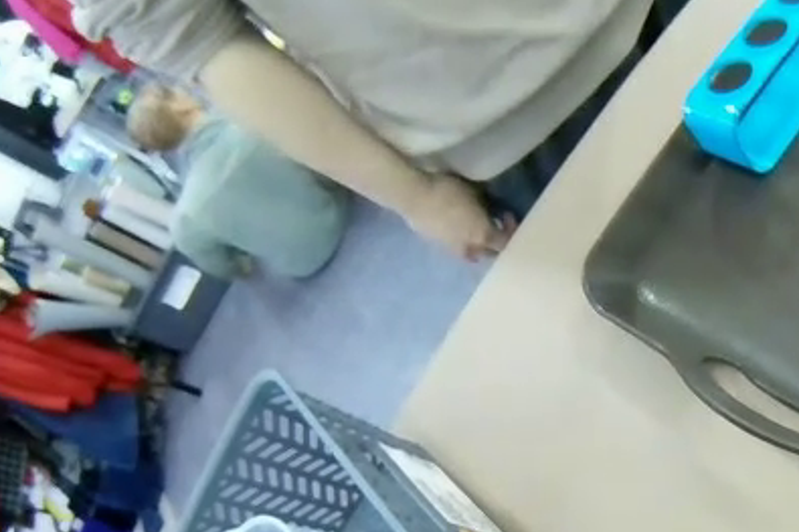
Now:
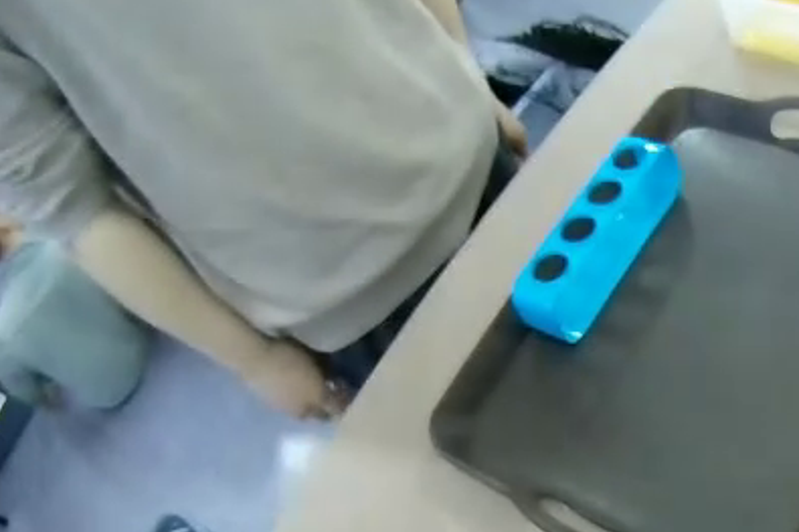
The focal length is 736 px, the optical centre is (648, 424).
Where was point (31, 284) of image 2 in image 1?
[216, 161]
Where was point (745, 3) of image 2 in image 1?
out of view
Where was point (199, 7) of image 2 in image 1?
out of view
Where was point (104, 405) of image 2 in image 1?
[299, 274]
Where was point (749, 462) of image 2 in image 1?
out of view
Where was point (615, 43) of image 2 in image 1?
out of view
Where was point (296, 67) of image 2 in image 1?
out of view
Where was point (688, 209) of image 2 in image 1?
out of view
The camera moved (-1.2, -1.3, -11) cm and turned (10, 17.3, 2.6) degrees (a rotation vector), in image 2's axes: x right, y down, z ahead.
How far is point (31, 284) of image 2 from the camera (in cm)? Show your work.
Same point in image 1: (216, 161)
Lens distortion: too large to triangulate
Depth by eye ≈ 146.9 cm
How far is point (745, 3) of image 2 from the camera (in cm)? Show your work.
Same point in image 1: out of view, so can't triangulate
Depth by eye ≈ 59.8 cm
